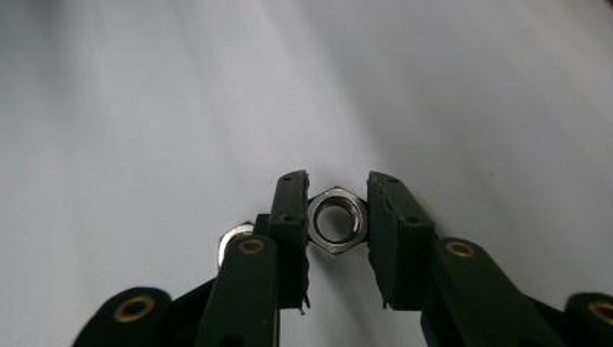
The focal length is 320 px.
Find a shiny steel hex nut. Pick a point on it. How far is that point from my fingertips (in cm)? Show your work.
Where the fingertips would meet: at (330, 191), depth ~ 11.2 cm
Shiny steel hex nut: at (337, 197), depth ~ 9.8 cm
Forward = object depth - fingertip depth = 9.8 - 11.2 = -1.4 cm
Right of the fingertips ~ 0.1 cm
Down from the fingertips ~ 0.1 cm
Distance = sqrt(forward**2 + right**2 + down**2) = sqrt((-1.4)**2 + 0.1**2 + 0.1**2) = 1.4 cm
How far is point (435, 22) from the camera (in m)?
0.147
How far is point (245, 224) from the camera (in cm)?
12.3
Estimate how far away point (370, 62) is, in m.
0.143
